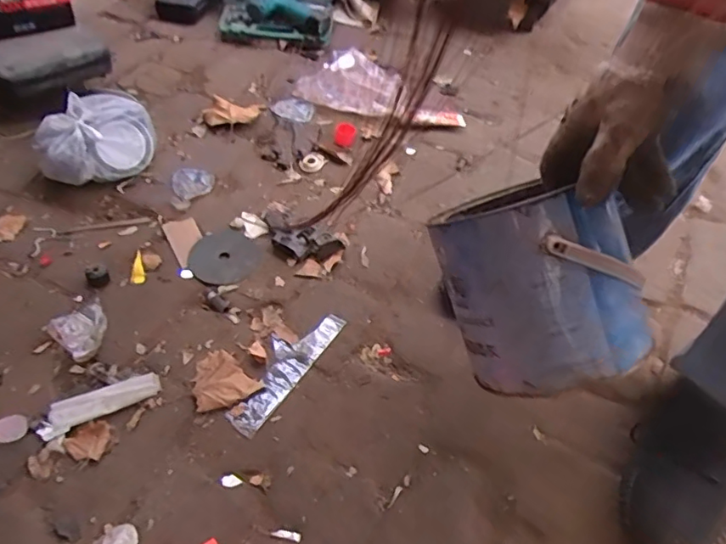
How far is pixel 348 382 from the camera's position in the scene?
0.686 metres

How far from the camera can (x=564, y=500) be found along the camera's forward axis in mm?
635

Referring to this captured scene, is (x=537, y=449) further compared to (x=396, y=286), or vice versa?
(x=396, y=286)

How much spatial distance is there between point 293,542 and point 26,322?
424mm

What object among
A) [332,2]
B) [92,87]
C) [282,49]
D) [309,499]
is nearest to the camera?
[309,499]

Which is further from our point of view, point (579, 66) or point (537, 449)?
point (579, 66)

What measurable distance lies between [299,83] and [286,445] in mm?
733

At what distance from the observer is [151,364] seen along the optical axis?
672 mm

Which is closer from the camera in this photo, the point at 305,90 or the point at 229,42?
the point at 305,90

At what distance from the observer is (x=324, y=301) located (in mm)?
762

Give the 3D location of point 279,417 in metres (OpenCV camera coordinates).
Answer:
(-0.098, 0.172, 0.650)

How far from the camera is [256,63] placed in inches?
46.29

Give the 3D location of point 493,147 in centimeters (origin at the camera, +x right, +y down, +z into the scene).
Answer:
(24.6, -23.5, 104.3)

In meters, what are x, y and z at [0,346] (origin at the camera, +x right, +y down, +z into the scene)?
(-0.436, 0.090, 0.658)

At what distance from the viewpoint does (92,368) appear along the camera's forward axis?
652 millimetres

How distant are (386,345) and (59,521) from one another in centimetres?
41.0

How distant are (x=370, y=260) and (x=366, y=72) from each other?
18.39 inches

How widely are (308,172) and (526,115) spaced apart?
478 mm

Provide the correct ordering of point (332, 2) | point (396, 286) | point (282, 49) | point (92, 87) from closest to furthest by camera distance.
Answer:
point (396, 286) < point (92, 87) < point (282, 49) < point (332, 2)

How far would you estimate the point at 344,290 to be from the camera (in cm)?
78.1

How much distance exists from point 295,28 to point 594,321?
1.096 metres

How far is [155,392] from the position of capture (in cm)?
64.4

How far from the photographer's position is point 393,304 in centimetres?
77.5
